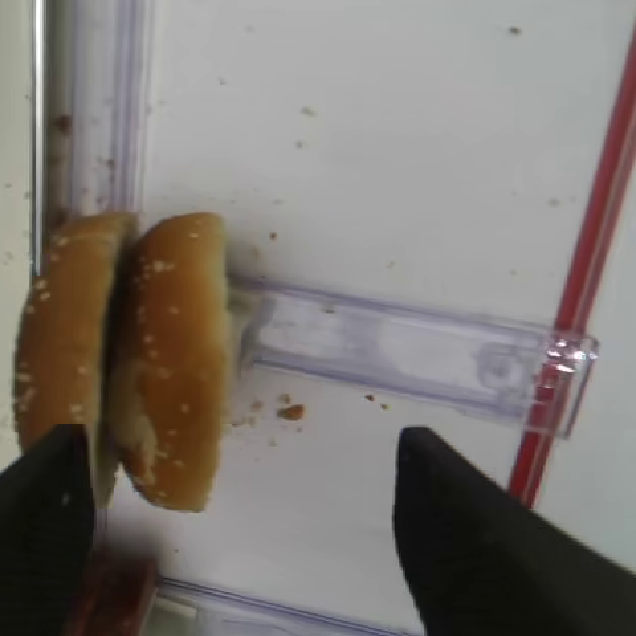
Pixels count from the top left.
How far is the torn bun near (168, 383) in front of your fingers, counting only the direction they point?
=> 4.5 cm.
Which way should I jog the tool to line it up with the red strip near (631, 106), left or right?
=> Right.
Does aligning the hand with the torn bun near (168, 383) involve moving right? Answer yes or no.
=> No.
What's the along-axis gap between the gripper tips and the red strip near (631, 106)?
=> 11.3 cm.
